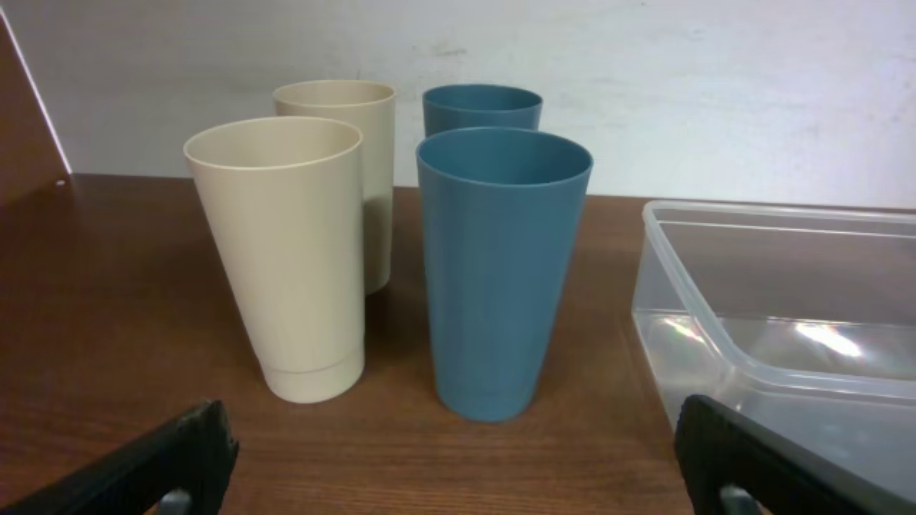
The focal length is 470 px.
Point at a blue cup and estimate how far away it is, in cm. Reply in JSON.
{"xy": [501, 266], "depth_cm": 22.5}
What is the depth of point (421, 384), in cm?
32.4
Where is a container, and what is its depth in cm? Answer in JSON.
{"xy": [775, 302], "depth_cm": 38.4}
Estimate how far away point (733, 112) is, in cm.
56.1
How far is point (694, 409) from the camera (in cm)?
9.0
